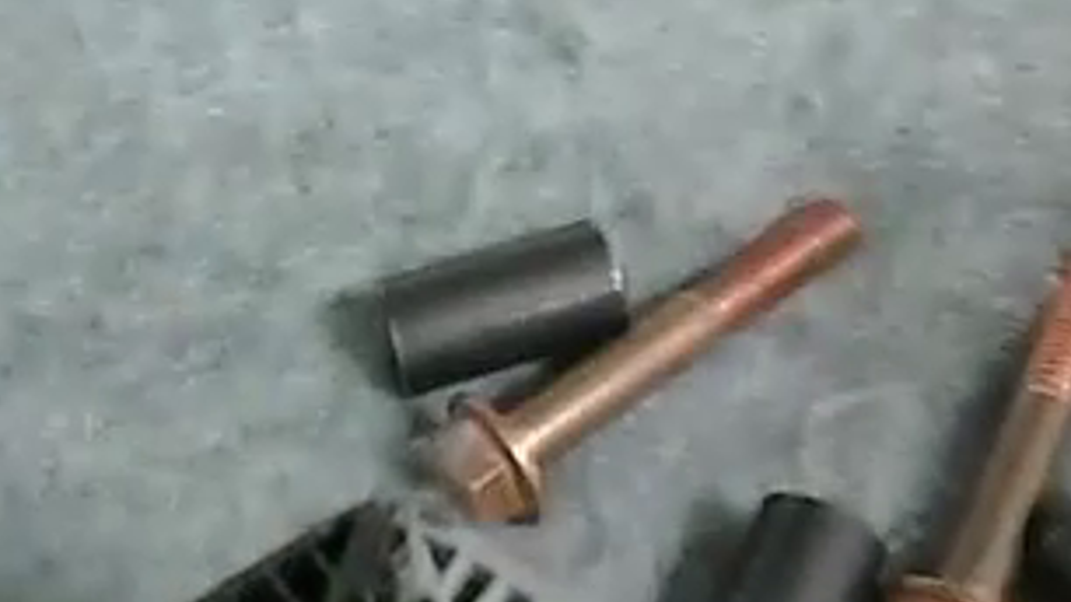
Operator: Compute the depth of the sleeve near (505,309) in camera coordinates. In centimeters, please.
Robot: 21.6 cm
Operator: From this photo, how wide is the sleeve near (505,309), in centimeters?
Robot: 1.7 cm
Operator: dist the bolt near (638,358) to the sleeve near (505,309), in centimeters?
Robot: 1.9 cm
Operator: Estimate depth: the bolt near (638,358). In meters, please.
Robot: 0.216 m
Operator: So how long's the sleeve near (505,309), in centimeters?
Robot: 3.4 cm
